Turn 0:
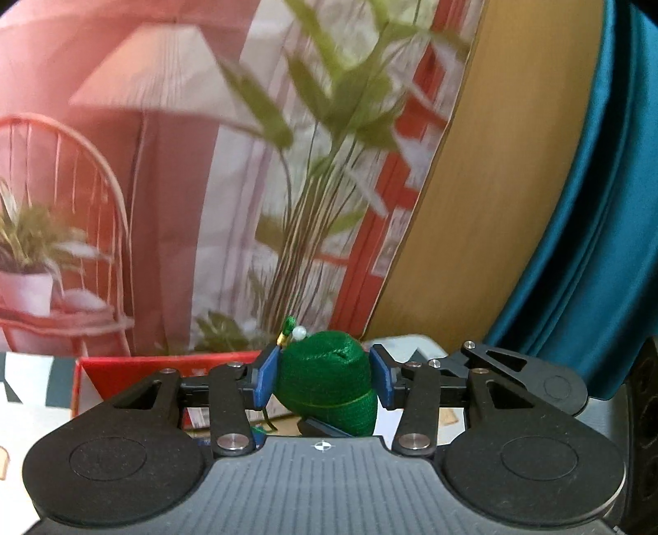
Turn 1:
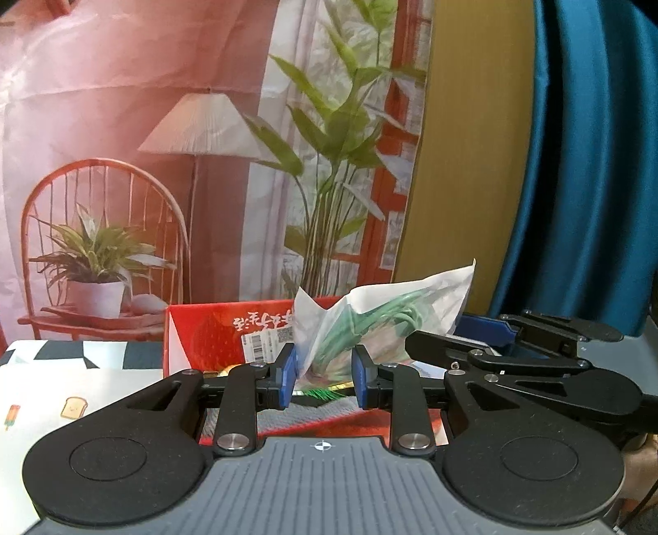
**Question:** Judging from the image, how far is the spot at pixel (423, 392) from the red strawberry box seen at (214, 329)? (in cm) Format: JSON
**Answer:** {"result_cm": 36}

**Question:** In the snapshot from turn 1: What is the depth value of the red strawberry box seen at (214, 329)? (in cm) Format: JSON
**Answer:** {"result_cm": 40}

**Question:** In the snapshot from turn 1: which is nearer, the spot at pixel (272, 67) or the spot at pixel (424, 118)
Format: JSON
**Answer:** {"result": "spot at pixel (272, 67)"}

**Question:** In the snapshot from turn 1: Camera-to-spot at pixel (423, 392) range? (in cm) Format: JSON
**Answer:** {"result_cm": 8}

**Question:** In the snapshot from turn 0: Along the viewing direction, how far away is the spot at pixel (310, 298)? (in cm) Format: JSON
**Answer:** {"result_cm": 59}

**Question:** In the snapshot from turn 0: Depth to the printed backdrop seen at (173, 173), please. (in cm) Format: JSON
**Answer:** {"result_cm": 37}

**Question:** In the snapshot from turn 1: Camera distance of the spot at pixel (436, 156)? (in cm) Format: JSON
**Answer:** {"result_cm": 67}

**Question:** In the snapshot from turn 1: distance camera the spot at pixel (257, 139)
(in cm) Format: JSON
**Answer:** {"result_cm": 54}

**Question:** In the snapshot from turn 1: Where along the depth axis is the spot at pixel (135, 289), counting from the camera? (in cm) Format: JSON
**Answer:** {"result_cm": 55}

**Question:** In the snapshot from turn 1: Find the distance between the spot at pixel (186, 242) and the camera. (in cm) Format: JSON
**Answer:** {"result_cm": 57}

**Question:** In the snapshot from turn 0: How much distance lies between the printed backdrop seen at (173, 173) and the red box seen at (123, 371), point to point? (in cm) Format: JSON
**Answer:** {"result_cm": 27}

